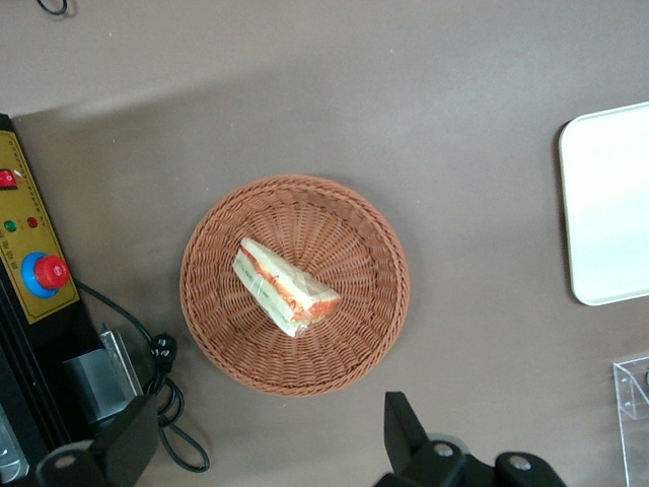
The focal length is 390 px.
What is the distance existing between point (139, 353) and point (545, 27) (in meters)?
0.709

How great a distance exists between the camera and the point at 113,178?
0.530m

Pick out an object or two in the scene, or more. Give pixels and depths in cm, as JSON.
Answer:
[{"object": "sandwich", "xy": [284, 286], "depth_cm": 45.4}, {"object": "basket", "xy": [346, 345], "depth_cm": 55.1}]

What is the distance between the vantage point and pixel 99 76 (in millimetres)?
509

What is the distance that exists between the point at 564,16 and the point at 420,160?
0.835 ft

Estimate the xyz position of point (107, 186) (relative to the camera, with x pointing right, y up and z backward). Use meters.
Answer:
(-0.298, 0.085, -0.532)

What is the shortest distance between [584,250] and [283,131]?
45.1 cm

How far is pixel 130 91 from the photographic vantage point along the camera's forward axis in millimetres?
513

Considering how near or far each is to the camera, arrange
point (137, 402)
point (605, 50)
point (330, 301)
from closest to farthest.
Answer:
point (137, 402) → point (330, 301) → point (605, 50)

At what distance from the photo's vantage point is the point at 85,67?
50.7 cm

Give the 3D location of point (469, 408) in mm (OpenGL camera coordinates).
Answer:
(215, -242, -593)

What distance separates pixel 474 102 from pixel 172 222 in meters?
0.438

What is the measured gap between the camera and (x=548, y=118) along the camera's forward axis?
0.524 m

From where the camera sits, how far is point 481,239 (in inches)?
21.68

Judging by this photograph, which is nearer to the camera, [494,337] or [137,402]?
[137,402]

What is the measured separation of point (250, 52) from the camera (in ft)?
1.663

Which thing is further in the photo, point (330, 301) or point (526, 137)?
point (526, 137)

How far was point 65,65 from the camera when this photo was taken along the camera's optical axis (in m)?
0.506
